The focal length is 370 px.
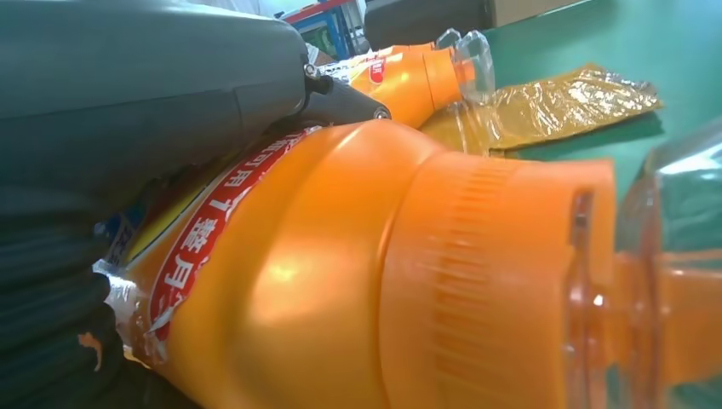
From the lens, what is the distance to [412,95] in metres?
0.323

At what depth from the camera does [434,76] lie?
32.3cm
